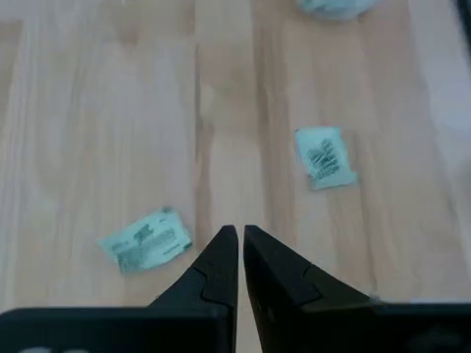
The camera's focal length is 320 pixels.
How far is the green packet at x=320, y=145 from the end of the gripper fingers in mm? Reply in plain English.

Measured at the fingertips, my distance to the green packet at x=320, y=145 is 149 mm.

